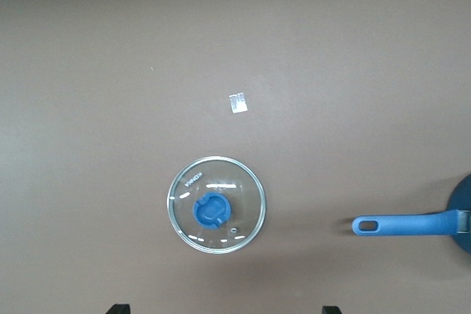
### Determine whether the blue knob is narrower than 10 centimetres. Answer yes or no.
Yes

